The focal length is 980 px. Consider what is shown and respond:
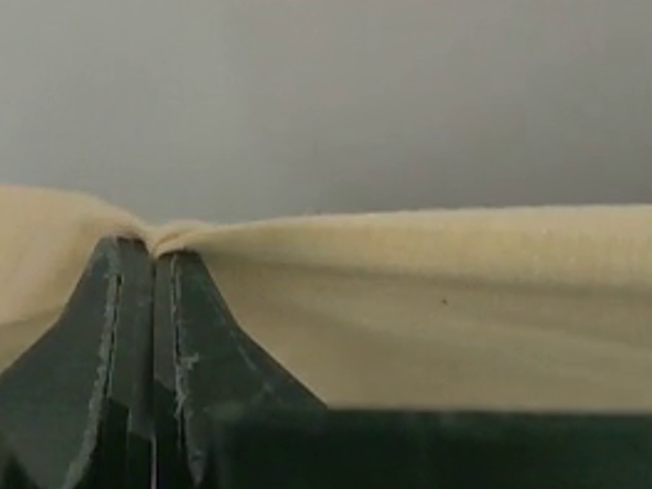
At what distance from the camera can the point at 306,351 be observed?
16.4 centimetres

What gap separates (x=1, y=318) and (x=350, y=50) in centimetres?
31.4

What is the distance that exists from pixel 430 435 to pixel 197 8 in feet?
1.327

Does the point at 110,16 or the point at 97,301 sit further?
the point at 110,16

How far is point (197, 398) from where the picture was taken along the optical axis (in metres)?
0.086

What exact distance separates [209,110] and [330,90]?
0.198 feet

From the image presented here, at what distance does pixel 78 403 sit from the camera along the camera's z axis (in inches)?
3.30

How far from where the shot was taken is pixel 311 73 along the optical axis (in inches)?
18.26

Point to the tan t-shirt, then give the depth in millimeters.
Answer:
[566,294], 155 millimeters

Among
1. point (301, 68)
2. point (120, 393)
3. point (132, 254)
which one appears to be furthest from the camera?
point (301, 68)

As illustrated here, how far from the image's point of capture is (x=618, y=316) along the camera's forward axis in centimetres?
15.9

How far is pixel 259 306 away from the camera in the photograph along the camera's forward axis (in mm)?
155

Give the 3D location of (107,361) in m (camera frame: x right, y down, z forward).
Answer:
(-0.021, 0.011, 0.095)

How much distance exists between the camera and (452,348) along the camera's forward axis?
0.543 ft

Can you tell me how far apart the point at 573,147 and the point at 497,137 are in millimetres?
44

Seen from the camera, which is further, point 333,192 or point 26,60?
point 333,192

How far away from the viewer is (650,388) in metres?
0.176

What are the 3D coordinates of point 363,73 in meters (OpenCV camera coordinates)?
(0.017, -0.082, 0.468)
